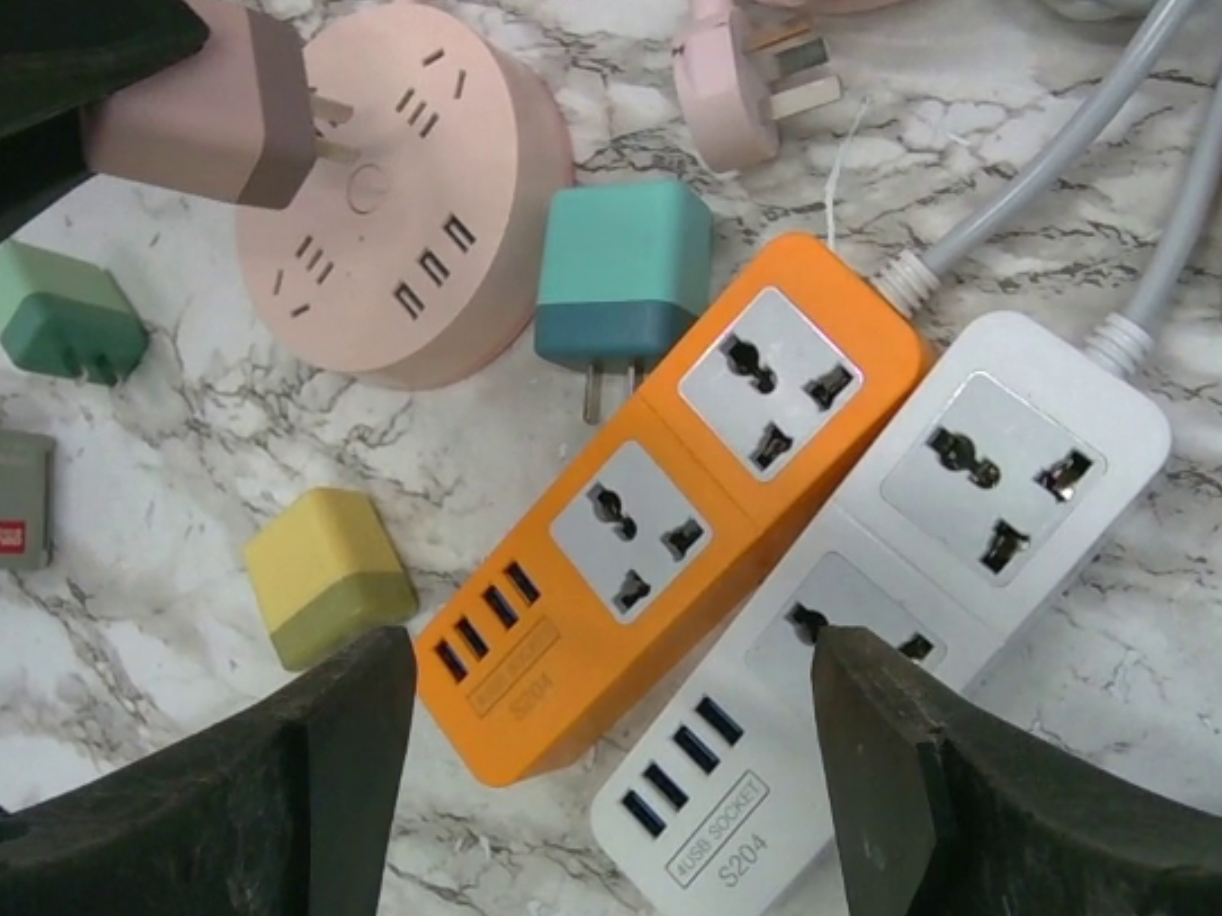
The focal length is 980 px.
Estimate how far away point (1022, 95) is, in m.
0.231
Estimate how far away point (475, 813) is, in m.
0.295
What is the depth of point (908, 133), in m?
0.243
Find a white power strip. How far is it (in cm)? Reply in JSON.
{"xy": [1020, 453], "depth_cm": 20.0}
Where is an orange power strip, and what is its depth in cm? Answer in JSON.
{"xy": [669, 518], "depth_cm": 23.5}
